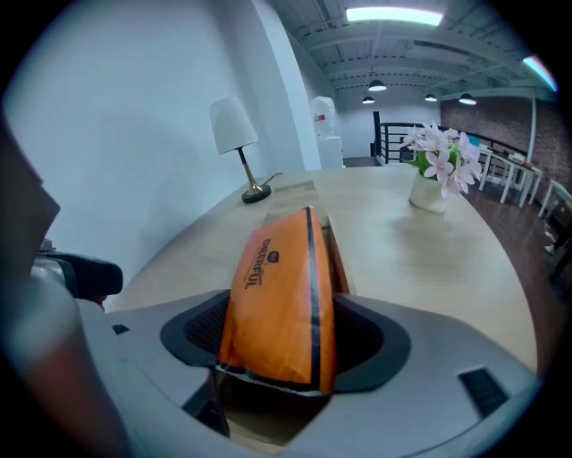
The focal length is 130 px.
Comparing how far the spot at x=259, y=280 and the spot at x=223, y=220 are from the camera, the nearer is the spot at x=259, y=280.
Between the spot at x=375, y=249 and the pack near x=278, y=294, the distance is 0.21m.
The pack near x=278, y=294 is at a depth of 0.09m.
Looking through the camera, the spot at x=256, y=323 is about 0.08m away.
From where the picture was taken, the spot at x=375, y=249 is about 0.21m away.
